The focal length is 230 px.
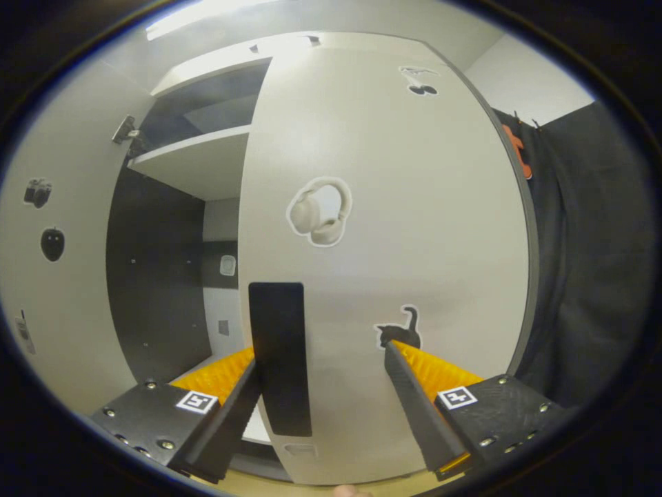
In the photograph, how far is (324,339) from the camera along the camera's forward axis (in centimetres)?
13.0

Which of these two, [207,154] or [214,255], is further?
[214,255]

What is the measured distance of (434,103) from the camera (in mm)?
149

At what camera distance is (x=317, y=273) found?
134 millimetres

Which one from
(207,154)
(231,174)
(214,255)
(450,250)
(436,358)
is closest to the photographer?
(436,358)

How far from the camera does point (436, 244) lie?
0.136 metres

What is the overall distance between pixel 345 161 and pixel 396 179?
3.7cm

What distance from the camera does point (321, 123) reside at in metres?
0.145

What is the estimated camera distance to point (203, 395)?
0.063 metres

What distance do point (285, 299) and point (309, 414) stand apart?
0.093 m

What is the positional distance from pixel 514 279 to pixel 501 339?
0.185 feet

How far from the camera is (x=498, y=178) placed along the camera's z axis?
0.464ft

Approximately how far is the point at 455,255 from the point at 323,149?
12.3 cm

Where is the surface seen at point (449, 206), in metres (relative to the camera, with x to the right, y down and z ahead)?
(0.084, -0.034, 0.138)

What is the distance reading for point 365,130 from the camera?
0.473 ft

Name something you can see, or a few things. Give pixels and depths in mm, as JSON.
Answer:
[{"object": "shelf", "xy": [193, 162], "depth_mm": 256}, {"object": "black handle", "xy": [279, 359], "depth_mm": 108}]

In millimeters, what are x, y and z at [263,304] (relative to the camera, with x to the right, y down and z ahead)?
(-35, 33, 110)
